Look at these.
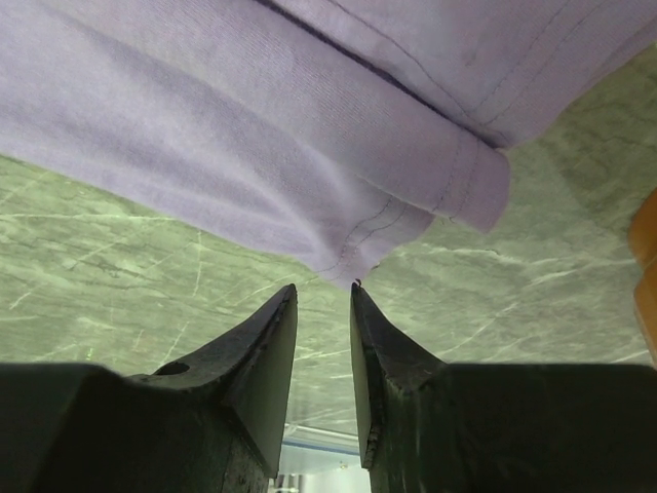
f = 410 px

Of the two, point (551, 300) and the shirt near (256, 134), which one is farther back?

point (551, 300)

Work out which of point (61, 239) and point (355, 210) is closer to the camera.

point (355, 210)

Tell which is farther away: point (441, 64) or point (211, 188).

point (211, 188)

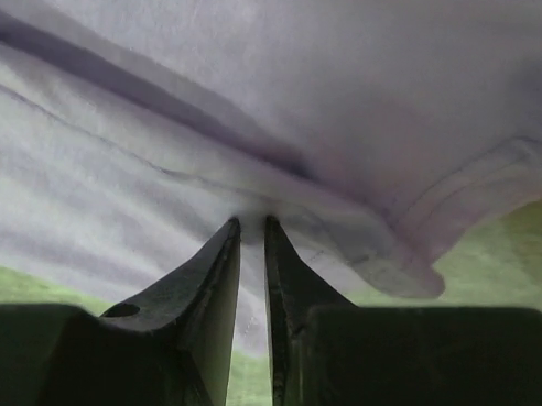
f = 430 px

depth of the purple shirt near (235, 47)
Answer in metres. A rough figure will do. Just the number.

0.10

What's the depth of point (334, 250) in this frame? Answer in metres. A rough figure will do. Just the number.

0.14

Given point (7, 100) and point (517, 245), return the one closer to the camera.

point (7, 100)

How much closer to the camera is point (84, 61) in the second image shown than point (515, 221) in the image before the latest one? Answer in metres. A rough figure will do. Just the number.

0.07

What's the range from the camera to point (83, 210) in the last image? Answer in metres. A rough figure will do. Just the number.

0.14

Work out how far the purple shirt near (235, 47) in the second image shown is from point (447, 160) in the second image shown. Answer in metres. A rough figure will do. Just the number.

0.06

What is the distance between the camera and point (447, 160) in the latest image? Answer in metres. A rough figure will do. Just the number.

0.12

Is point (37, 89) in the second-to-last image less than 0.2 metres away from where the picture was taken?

Yes.

